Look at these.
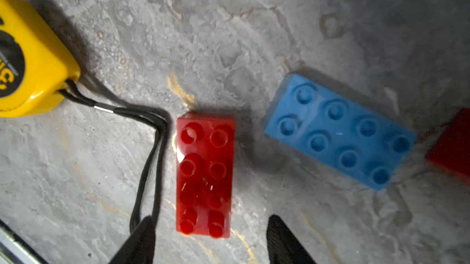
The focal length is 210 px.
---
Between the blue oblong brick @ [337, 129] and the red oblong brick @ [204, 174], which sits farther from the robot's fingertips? blue oblong brick
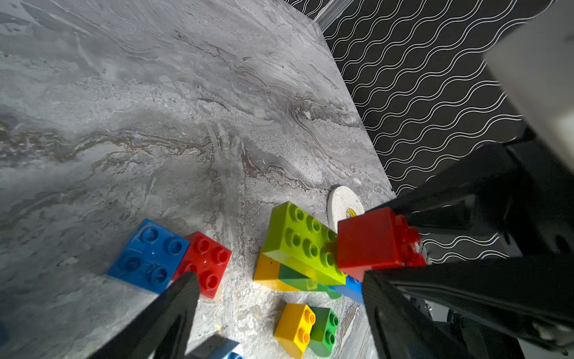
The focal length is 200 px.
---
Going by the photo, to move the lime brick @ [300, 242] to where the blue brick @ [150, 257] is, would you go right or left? left
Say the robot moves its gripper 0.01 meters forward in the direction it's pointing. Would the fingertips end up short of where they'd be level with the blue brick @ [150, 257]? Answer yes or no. Yes
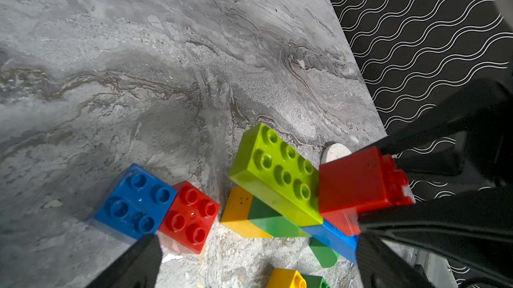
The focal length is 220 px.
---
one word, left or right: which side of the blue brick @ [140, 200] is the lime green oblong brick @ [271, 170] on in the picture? right
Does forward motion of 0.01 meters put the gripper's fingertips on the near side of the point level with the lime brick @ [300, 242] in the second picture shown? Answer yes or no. Yes
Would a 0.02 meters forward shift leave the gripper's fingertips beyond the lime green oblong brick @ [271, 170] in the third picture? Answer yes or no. No
